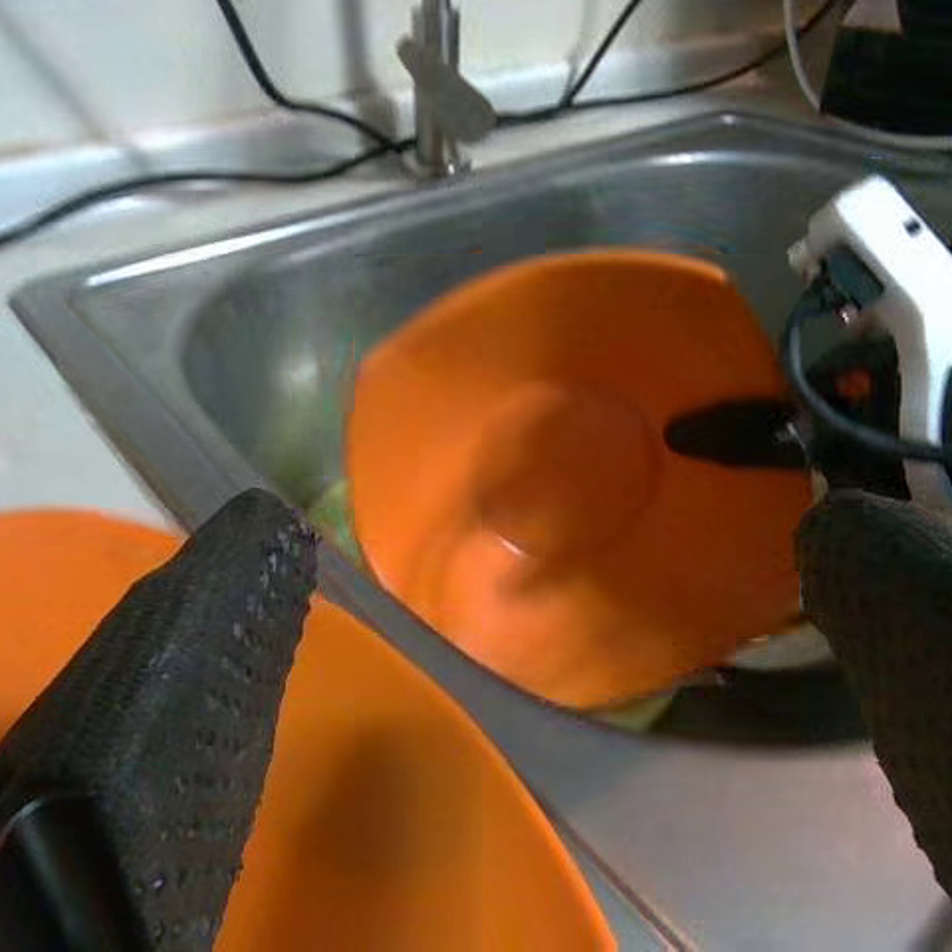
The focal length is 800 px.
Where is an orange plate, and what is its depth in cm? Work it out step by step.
Location: (597, 564)
Endpoints: (521, 262), (630, 697)
Apparent size = √((630 − 521)² + (697 − 262)²) = 448 px
True size ≈ 20.3 cm
Distance from the camera = focal length × true size / apparent size = 800 × 20.3 / 448 = 36.2 cm
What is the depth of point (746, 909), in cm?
15.4
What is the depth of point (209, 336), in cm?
36.3
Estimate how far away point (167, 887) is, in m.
0.063
